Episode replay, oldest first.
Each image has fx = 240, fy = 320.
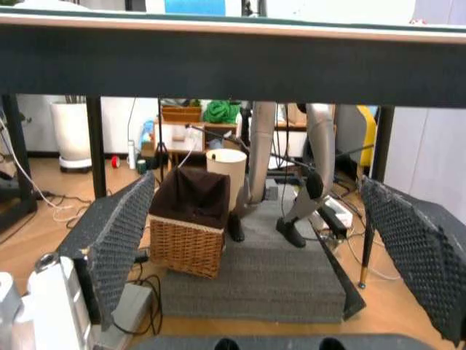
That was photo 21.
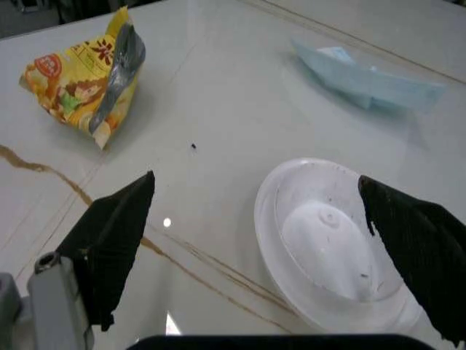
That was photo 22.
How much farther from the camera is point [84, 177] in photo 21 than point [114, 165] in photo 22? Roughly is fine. 1977 mm
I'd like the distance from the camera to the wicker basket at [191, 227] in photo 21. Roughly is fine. 937 mm
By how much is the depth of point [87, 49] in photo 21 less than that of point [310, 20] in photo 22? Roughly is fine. 194 mm
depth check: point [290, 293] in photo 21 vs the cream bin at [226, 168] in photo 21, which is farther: the cream bin at [226, 168] in photo 21
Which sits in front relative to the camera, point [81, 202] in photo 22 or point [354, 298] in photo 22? point [354, 298] in photo 22
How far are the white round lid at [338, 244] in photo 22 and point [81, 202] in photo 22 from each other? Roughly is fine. 167 mm
